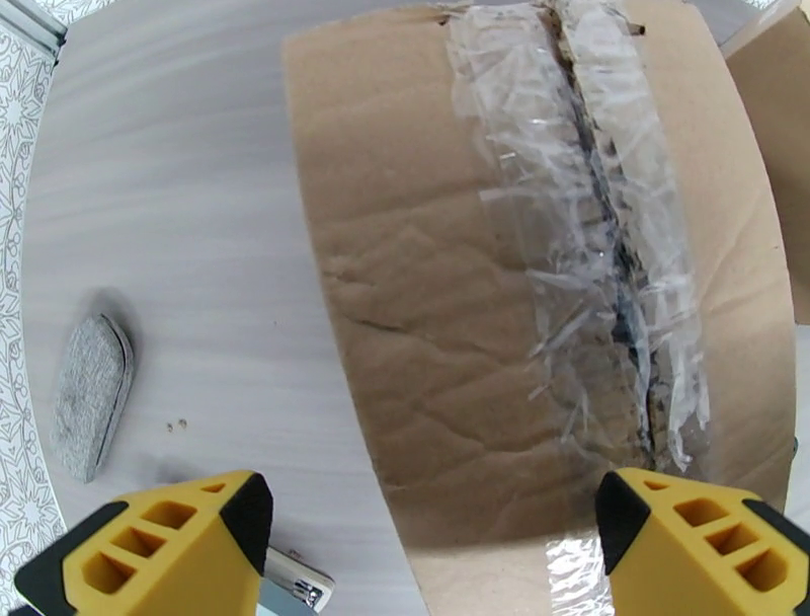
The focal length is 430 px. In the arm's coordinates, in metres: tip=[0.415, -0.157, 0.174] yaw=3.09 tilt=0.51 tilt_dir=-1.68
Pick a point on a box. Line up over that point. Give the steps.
Box: pixel (431, 304)
Spot straight below the gripper: (439, 498)
Offset right in the picture ≈ -0.002 m
Offset up in the picture ≈ 0.046 m
Picture right, in the arm's axes = (cos(yaw), sin(yaw)) = (cos(3.09), sin(3.09)) = (-0.999, 0.052)
Picture up, in the arm's axes = (-sin(yaw), cos(yaw)) = (-0.052, -0.999)
Move = offset right × picture right + offset up × picture up = -0.002 × (-0.999, 0.052) + 0.046 × (-0.052, -0.999) = (0.000, -0.046) m
Target = tip + move = (0.415, -0.157) + (0.000, -0.046) = (0.415, -0.203) m
Length of the move = √(0.000² + (-0.046)²) = 0.046 m
Lined up to begin with (within 0.02 m)? 0.046 ≥ 0.02, so no
